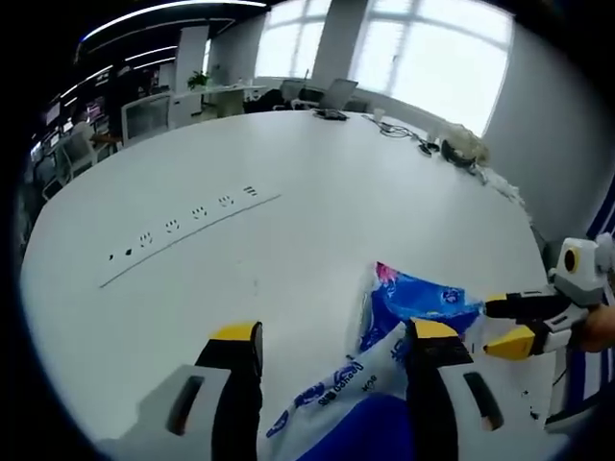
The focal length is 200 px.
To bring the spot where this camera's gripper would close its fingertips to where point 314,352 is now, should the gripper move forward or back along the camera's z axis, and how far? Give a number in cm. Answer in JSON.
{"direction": "forward", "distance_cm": 2.6}

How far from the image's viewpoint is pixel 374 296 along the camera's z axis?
178 mm

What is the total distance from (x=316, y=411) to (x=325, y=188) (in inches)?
12.28

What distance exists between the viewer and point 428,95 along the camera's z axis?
1.547 m

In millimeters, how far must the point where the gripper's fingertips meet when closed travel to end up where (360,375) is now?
60

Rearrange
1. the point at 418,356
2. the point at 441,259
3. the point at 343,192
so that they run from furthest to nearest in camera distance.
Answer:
the point at 343,192
the point at 441,259
the point at 418,356

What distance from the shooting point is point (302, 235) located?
0.811 feet

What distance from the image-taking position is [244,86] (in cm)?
219.1

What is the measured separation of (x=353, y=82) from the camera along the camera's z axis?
4.673ft

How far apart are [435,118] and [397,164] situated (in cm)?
175.3

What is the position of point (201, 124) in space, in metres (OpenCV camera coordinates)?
(-0.469, -0.417, 0.564)

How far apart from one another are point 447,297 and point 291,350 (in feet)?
0.562

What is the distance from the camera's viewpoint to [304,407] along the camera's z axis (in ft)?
0.355

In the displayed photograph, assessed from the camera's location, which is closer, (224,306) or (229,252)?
(224,306)

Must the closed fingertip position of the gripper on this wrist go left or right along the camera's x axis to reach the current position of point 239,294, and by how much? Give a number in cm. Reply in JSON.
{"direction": "left", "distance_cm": 8.1}

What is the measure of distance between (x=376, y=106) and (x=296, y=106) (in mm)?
911

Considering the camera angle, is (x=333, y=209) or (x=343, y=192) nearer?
(x=333, y=209)

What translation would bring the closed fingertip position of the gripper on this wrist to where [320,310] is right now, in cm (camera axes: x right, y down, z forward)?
(-0.4, 1.9, 5.7)

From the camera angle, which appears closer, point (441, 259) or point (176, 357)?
point (176, 357)

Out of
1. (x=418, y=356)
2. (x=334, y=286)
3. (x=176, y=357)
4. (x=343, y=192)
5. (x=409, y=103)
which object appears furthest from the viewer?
(x=409, y=103)

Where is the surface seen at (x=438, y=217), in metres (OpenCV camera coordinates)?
(0.215, -0.037, 0.351)

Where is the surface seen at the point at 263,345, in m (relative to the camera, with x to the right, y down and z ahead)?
(-0.053, 0.090, 0.146)

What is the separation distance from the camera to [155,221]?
21.1 centimetres

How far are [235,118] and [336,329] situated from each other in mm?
803

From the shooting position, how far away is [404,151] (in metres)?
0.643

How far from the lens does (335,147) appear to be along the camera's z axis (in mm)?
512
